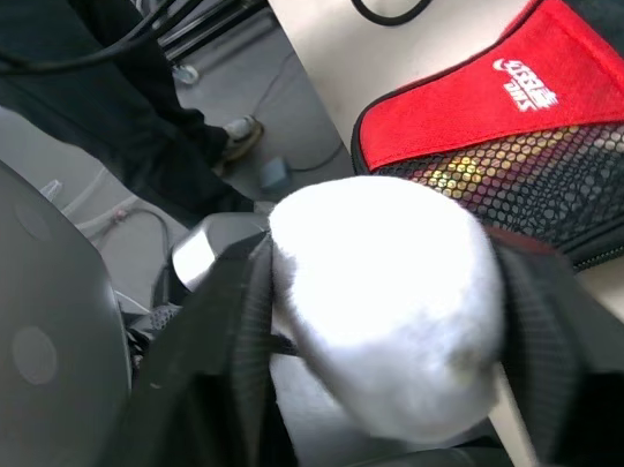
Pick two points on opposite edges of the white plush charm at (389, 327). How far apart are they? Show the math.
Actual size ≈ 4.8 cm
Opposite edges: (382, 177), (395, 437)
Size in the image = √((395 − 382)² + (437 − 177)²) = 260 px
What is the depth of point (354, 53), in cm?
26.7
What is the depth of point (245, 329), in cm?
7.0
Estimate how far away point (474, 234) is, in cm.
8.1
